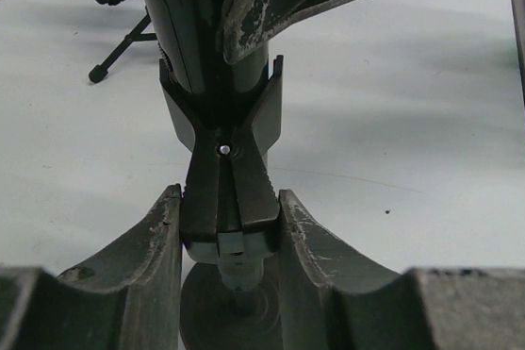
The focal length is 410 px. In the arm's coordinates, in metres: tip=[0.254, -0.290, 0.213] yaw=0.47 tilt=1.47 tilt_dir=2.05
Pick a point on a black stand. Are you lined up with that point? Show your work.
Black stand: pixel (136, 37)
Going straight down, the gripper lands at: (236, 198)
Offset right in the picture ~ -0.144 m
Offset up in the picture ~ 0.308 m
Picture right, in the arm's axes = (cos(yaw), sin(yaw)) = (cos(0.47), sin(0.47)) = (0.892, 0.453)
Picture up, in the arm's axes = (-sin(yaw), cos(yaw)) = (-0.453, 0.892)
Move = offset right * picture right + offset up * picture up = -0.144 * (0.892, 0.453) + 0.308 * (-0.453, 0.892) = (-0.268, 0.210) m
New position = tip + move = (0.254, -0.290) + (-0.268, 0.210) = (-0.014, -0.080) m
Length of the move = sqrt((-0.268)**2 + 0.210**2) = 0.340 m
Lined up (within 0.02 m)? 0.340 >= 0.02, so no
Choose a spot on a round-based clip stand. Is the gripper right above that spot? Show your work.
Round-based clip stand: pixel (230, 330)
Going straight down, the gripper lands at: (236, 198)
Offset right in the picture ~ -0.034 m
Offset up in the picture ~ -0.010 m
Picture right, in the arm's axes = (cos(yaw), sin(yaw)) = (cos(0.47), sin(0.47)) = (0.892, 0.453)
Picture up, in the arm's axes = (-sin(yaw), cos(yaw)) = (-0.453, 0.892)
Move = offset right * picture right + offset up * picture up = -0.034 * (0.892, 0.453) + (-0.010) * (-0.453, 0.892) = (-0.026, -0.024) m
New position = tip + move = (0.254, -0.290) + (-0.026, -0.024) = (0.228, -0.314) m
Length of the move = sqrt((-0.026)**2 + (-0.024)**2) = 0.035 m
Lined up (within 0.02 m)? 0.035 >= 0.02, so no
